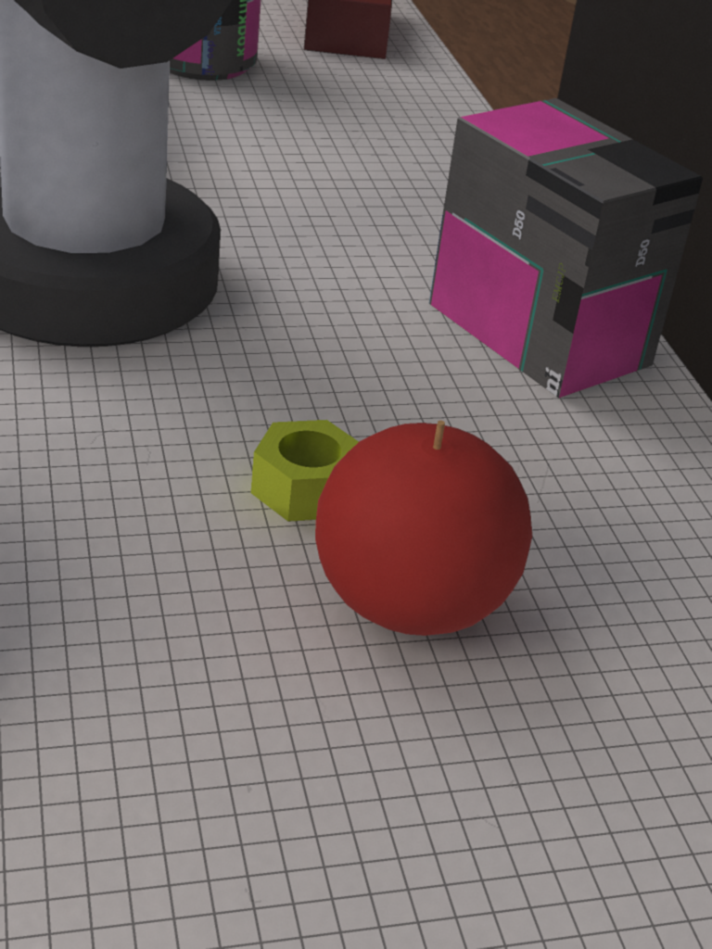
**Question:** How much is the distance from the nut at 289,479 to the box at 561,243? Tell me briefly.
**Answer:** Around 16.8 cm.

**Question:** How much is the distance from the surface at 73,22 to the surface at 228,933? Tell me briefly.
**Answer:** Around 34.4 cm.

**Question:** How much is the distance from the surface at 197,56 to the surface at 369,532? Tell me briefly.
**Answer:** Around 51.8 cm.

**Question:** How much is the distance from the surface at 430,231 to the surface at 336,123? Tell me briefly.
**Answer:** Around 14.4 cm.

